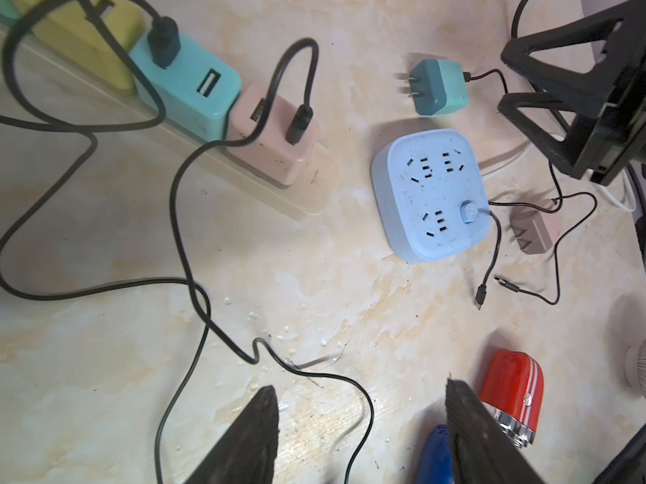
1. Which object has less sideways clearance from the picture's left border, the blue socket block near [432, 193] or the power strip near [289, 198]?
the power strip
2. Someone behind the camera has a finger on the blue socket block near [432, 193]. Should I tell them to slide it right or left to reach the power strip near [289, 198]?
left
